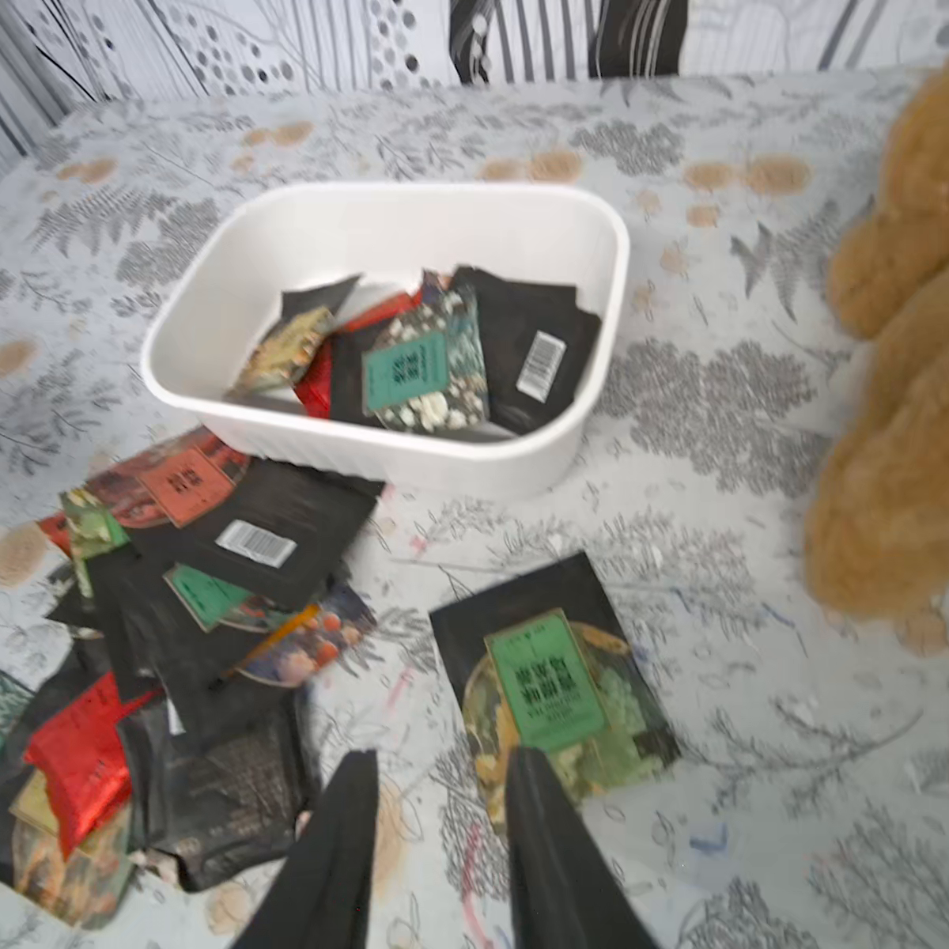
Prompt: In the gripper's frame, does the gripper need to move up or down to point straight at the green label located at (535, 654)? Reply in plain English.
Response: In the gripper's own frame, pointing straight at the green label located at (535, 654) requires the gripper to move down.

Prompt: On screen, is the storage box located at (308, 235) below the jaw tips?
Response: No.

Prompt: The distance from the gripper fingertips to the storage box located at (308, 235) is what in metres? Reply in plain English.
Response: Right now, the storage box located at (308, 235) is 0.344 metres from the gripper tips.

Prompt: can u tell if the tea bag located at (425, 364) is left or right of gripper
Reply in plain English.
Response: With respect to the fingers, the tea bag located at (425, 364) is located on the left.

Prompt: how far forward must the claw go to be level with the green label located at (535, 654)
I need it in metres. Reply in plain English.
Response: The green label located at (535, 654) lies ahead of the gripper tips, along the gripper axis, by 0.113 metres.

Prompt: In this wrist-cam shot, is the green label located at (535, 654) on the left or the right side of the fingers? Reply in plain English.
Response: Aligning the TCP with the green label located at (535, 654) requires a shift to the right.

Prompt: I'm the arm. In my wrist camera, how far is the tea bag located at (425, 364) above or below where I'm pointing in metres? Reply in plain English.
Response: In the gripper's frame, the tea bag located at (425, 364) sits relative to its pointing line, up or down, at 0.011 metres up.

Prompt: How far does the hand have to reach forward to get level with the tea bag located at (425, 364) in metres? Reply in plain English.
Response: The approach depth from the fingertips to the tea bag located at (425, 364) is about 0.212 metres.

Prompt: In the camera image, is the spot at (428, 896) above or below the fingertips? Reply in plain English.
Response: The spot at (428, 896) appears below the fingertips in the camera image.

